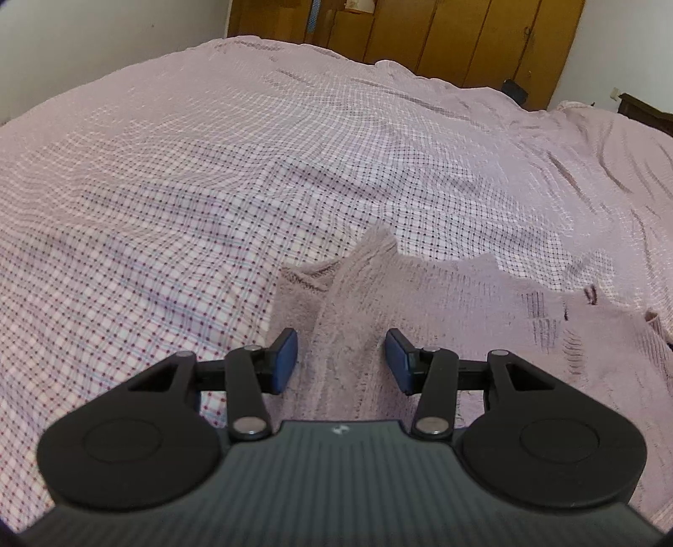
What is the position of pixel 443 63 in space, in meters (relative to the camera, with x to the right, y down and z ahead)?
(0.852, -1.725, 2.054)

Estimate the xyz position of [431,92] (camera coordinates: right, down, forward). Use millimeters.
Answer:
(323, -633, 933)

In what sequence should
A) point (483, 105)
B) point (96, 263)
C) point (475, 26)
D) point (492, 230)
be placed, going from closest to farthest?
point (96, 263) → point (492, 230) → point (483, 105) → point (475, 26)

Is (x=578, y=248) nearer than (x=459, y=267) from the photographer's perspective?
No

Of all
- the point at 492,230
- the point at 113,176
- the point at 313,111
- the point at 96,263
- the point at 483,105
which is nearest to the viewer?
the point at 96,263

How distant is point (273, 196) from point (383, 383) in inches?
6.89

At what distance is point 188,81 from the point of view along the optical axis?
0.46m

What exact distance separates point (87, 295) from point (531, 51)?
321.6cm

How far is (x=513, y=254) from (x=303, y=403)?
260 millimetres

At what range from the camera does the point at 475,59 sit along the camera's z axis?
1.99m

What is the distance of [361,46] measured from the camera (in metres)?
2.08

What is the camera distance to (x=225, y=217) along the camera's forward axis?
22.1cm

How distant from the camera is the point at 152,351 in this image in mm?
141

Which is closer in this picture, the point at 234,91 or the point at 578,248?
the point at 578,248

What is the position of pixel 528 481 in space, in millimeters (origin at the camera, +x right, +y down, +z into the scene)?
(35, 39, 40)

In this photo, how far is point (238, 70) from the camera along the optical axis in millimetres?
569

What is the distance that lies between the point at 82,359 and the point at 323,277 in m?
0.16

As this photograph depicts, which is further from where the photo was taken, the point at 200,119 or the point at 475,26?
the point at 475,26

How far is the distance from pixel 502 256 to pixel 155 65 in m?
0.85

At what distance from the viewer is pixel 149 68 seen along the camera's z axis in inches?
20.57

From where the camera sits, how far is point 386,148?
1.275 feet

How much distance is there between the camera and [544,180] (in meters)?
0.52

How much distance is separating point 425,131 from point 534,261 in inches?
12.92
